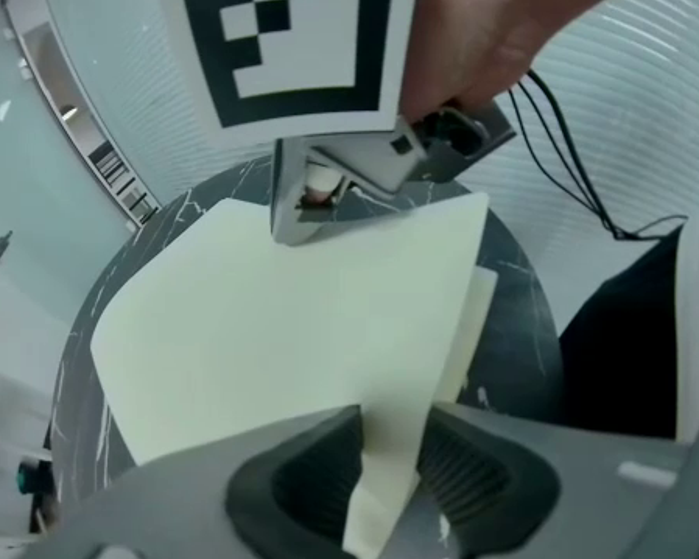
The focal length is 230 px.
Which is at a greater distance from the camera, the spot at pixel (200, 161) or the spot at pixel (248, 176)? The spot at pixel (200, 161)
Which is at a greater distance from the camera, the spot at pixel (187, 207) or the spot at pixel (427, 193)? The spot at pixel (187, 207)
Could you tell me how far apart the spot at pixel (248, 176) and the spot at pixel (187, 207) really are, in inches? Around 5.5in
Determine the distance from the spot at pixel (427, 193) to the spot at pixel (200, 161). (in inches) Around 93.0in
